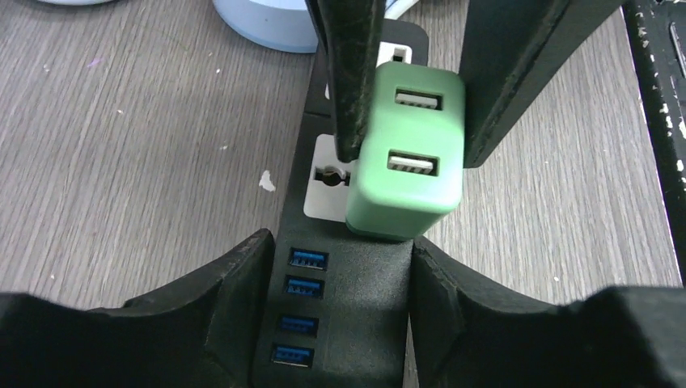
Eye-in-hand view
**Which has less clearance from the photo's top edge, the green plug or the round pale blue socket hub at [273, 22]?
A: the round pale blue socket hub B: the green plug**
A

**From the camera's view, which side of the green plug should you push, left or right, to slide it toward the round pale blue socket hub?
A: right B: left**
A

**If fog creeps into the image from the bottom edge, which of the green plug or the round pale blue socket hub is swallowed first?
A: the green plug B: the round pale blue socket hub**
A

**Counting the green plug and the round pale blue socket hub, how many lie further right in the image than the round pale blue socket hub: none or one?
A: none B: one**
B

